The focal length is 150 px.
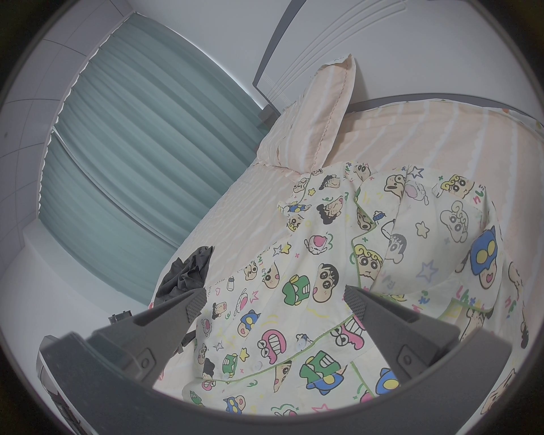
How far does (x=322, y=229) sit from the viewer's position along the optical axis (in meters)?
0.244

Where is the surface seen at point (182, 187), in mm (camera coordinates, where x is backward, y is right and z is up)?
(-1332, -907, 306)

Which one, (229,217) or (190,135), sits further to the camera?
(190,135)

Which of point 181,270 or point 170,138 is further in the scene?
point 170,138

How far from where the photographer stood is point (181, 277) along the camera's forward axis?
1.557ft

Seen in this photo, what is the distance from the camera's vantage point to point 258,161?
3.127ft

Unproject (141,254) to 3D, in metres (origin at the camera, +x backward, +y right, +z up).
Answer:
(-1.429, -1.632, -0.461)

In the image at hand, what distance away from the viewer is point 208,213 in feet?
3.869

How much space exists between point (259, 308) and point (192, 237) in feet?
3.503

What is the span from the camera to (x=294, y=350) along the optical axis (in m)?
0.149

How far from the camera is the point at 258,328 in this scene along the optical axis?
20.3 cm

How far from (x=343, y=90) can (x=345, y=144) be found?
6.80 inches

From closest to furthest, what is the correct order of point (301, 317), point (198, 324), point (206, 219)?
point (301, 317) < point (198, 324) < point (206, 219)

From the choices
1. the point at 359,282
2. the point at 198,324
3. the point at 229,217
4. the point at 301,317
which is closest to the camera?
the point at 359,282

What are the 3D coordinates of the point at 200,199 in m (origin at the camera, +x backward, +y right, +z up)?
(-1.435, -0.744, 0.194)

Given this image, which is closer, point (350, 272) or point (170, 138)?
point (350, 272)

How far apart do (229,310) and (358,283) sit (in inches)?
10.57

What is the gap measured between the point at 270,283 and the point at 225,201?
0.829 metres

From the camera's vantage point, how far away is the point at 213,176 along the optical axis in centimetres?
138.6

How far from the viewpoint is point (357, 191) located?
0.223 meters

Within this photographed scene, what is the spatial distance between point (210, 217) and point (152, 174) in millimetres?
870

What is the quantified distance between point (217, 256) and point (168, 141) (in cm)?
131.6

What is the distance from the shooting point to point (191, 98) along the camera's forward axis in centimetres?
102.6
